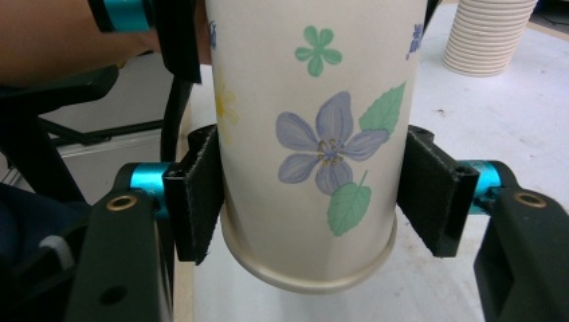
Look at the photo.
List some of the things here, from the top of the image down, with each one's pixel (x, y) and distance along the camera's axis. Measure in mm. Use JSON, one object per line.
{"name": "white paper cup stack", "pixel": [485, 35], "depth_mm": 315}
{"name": "black chair", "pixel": [26, 142], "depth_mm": 381}

